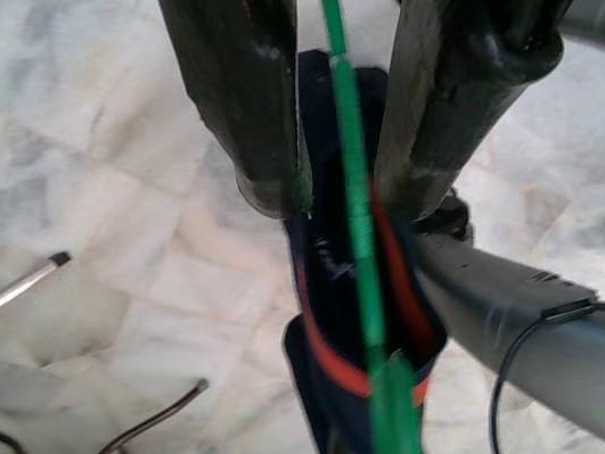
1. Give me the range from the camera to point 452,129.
It's 0.07 m away.
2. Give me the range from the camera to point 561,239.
I'd estimate 0.92 m.
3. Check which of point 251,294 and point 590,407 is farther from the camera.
point 251,294
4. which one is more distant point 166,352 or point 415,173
That would be point 166,352.
